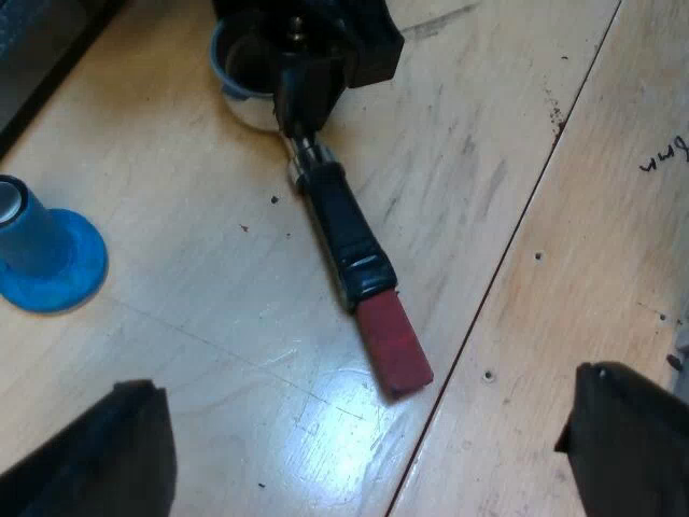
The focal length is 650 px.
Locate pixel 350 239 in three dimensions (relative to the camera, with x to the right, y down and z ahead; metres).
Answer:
(-0.001, -0.017, 0.310)

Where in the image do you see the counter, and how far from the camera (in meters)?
(194, 355), 0.307 meters

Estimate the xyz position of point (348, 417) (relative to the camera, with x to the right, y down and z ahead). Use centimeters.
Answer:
(-0.2, 6.6, 30.4)

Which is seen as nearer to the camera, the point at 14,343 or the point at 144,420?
the point at 144,420

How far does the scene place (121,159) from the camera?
0.34 metres

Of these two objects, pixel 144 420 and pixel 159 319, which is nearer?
pixel 144 420

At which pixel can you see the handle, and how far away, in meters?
(350, 242), 0.309 meters

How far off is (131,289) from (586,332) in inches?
8.84

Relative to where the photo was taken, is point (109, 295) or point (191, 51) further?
point (191, 51)

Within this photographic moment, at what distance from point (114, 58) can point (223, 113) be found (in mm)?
67

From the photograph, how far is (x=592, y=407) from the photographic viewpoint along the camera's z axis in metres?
0.11

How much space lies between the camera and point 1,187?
0.829 feet

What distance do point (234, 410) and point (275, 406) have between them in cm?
1.9

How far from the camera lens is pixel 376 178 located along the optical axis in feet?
1.14

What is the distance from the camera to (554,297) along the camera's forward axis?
0.33 metres

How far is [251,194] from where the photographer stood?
1.109ft

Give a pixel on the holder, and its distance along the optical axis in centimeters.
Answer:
(312, 178), 32.0 centimeters

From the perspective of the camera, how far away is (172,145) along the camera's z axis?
0.34m

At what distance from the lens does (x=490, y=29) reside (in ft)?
1.28

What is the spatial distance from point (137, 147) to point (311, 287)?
0.12 m
